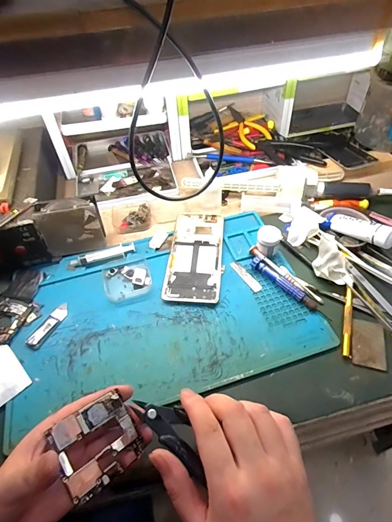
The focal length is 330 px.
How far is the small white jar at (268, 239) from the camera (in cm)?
47.2
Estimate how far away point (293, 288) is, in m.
0.430
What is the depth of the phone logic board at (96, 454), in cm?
26.5
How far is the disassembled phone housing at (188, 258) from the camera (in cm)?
48.5
